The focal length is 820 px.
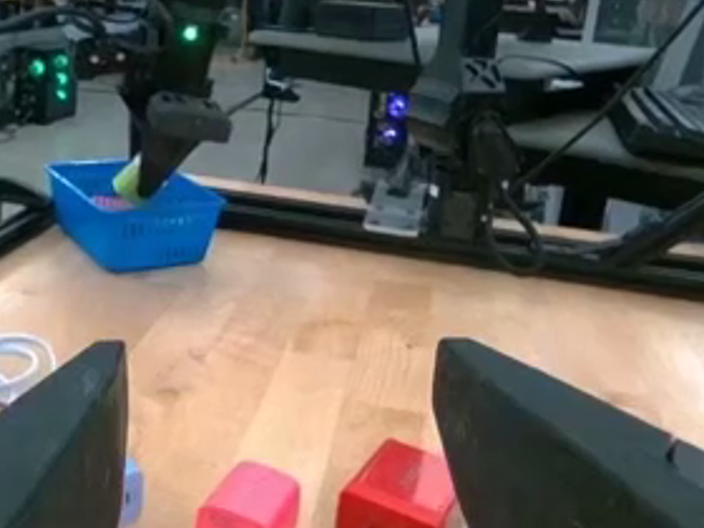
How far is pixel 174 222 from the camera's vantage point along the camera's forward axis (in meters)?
0.645

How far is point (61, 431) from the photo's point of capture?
0.244 ft

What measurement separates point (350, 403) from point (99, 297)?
219mm

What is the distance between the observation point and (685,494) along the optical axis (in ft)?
0.232

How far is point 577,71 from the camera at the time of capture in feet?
3.981

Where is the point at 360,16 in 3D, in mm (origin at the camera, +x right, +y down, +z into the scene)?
(10, -383, 1264)

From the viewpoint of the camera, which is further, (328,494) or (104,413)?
(328,494)

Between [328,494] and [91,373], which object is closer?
[91,373]

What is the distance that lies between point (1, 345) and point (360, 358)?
0.236m

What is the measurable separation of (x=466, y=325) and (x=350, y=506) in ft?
0.935

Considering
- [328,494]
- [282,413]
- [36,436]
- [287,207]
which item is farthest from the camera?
[287,207]

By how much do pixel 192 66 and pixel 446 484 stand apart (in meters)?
0.339

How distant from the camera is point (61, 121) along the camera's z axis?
14.088 feet

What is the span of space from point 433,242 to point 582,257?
0.128 meters

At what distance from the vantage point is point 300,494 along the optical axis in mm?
372

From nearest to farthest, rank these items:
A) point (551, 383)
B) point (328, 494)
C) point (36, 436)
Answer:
1. point (36, 436)
2. point (551, 383)
3. point (328, 494)

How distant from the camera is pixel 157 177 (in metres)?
0.607

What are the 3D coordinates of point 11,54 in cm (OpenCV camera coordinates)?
(-172.9, -107.0, 387.7)

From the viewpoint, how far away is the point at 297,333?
58.8 cm

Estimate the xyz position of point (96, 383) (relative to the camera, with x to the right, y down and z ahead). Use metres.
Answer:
(-0.028, 0.013, 0.086)

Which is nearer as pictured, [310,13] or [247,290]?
[247,290]

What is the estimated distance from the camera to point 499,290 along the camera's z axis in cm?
72.3

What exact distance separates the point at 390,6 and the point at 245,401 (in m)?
0.926
